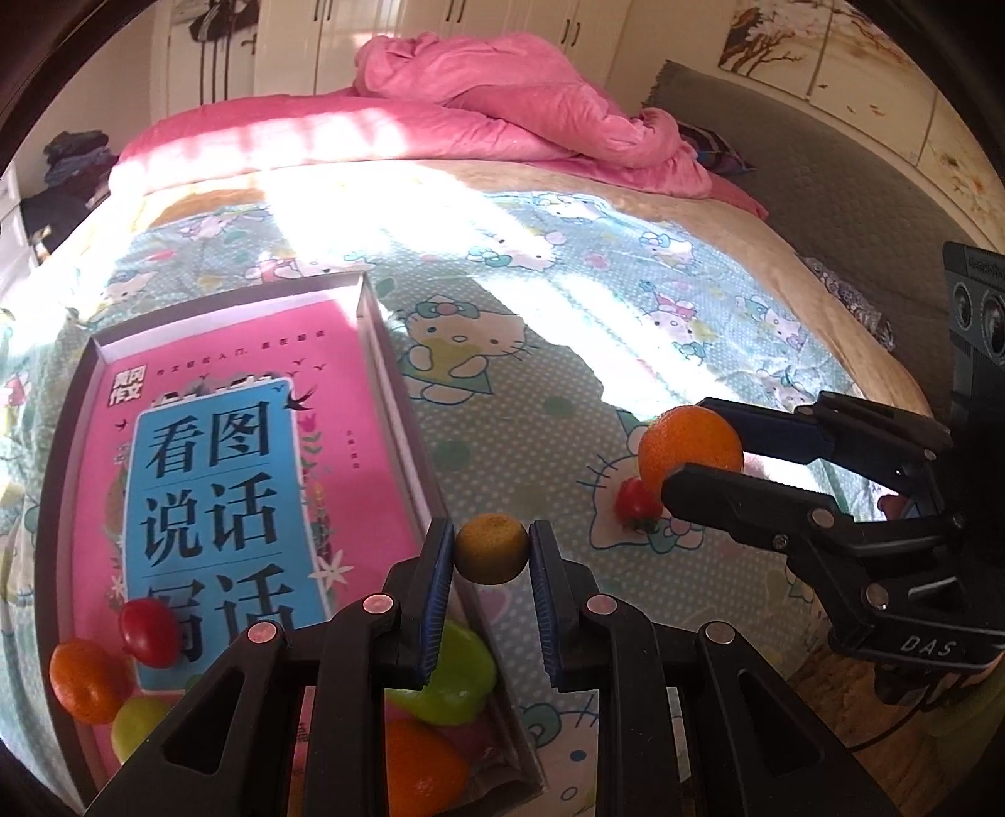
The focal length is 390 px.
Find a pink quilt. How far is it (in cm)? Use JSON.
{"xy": [503, 107], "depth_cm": 55.8}
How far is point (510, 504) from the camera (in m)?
0.198
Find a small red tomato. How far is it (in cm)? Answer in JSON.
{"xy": [635, 503], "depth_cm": 20.0}
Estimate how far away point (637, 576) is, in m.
0.188
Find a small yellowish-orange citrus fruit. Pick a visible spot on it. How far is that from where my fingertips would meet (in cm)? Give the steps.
Where the fingertips would meet: pixel (494, 531), depth ≈ 13.1 cm
Small yellowish-orange citrus fruit: pixel (490, 548), depth ≈ 10.8 cm
Forward = object depth − fingertip depth = 10.8 − 13.1 = -2.3 cm
Right of the fingertips ≈ -0.1 cm
Down from the fingertips ≈ -0.1 cm
Distance = √(forward² + right² + down²) = √((-2.3)² + (-0.1)² + (-0.1)²) = 2.3 cm
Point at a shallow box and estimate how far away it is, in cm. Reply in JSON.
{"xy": [377, 340], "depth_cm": 21.0}
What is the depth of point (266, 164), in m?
0.453
